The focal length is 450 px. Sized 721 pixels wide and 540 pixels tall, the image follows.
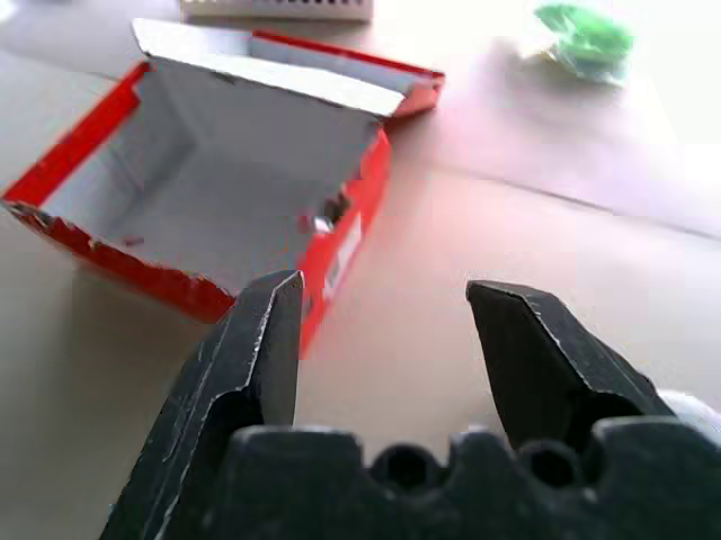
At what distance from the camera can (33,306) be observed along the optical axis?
29.7 cm

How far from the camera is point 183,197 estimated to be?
0.324m

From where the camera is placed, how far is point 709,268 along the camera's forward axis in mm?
282

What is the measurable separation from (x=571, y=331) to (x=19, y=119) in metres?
0.498

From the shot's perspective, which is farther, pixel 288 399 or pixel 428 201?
pixel 428 201

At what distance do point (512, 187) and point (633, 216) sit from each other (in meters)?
0.083

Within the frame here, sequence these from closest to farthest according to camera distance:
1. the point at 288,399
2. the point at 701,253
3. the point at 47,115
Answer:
1. the point at 288,399
2. the point at 701,253
3. the point at 47,115

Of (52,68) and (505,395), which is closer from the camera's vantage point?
(505,395)

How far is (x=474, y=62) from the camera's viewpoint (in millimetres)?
387

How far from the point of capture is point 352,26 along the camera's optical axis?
42.9 centimetres

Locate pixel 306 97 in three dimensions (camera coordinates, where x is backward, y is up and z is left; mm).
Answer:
(-274, 107, 30)

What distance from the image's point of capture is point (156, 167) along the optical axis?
0.337 metres

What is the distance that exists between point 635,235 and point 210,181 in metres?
0.301

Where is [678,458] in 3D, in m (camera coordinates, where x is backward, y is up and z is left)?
(-0.057, -0.025, -0.042)

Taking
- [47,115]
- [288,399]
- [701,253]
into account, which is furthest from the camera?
[47,115]

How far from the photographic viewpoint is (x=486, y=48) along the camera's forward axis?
39.3 centimetres

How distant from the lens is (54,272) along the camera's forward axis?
30.5 centimetres

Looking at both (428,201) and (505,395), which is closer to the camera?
(505,395)

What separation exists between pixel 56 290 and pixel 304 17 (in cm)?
33.1

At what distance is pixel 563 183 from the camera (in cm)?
31.8

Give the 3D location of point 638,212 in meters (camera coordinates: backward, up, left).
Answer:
(-0.304, 0.040, -0.195)

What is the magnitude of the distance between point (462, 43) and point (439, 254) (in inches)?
8.98

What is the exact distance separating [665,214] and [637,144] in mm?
64
